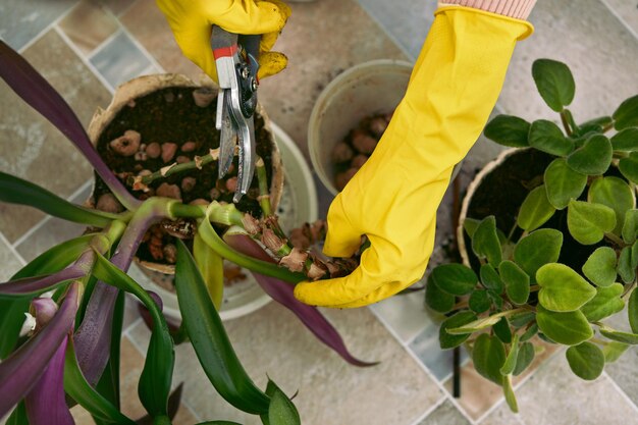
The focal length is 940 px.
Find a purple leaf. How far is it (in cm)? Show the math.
Location: (291, 301)
Opposite edges: (228, 233), (357, 364)
Apparent size = √((357 - 228)² + (364 - 233)²) = 184 px
Physical size ≈ 17.8 cm
Distance = focal length × physical size / apparent size = 940 × 17.8 / 184 = 90.9 cm
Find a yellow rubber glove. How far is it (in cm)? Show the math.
Location: (417, 157)
Opposite edges: (339, 306), (490, 14)
Apparent size = √((490 - 339)² + (306 - 14)²) = 329 px
Physical size ≈ 28.3 cm
Distance = focal length × physical size / apparent size = 940 × 28.3 / 329 = 80.9 cm
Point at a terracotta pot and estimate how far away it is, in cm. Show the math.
Location: (167, 83)
Opposite edges: (112, 99), (281, 191)
Apparent size = √((281 - 112)² + (191 - 99)²) = 192 px
Physical size ≈ 19.9 cm
Distance = focal length × physical size / apparent size = 940 × 19.9 / 192 = 97.4 cm
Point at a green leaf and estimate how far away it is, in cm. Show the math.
Location: (212, 338)
Opposite edges: (177, 241), (249, 412)
Apparent size = √((249 - 177)² + (412 - 241)²) = 186 px
Physical size ≈ 16.3 cm
Distance = focal length × physical size / apparent size = 940 × 16.3 / 186 = 82.4 cm
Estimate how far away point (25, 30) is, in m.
1.17
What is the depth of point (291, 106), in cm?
116.9
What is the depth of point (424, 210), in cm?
82.7
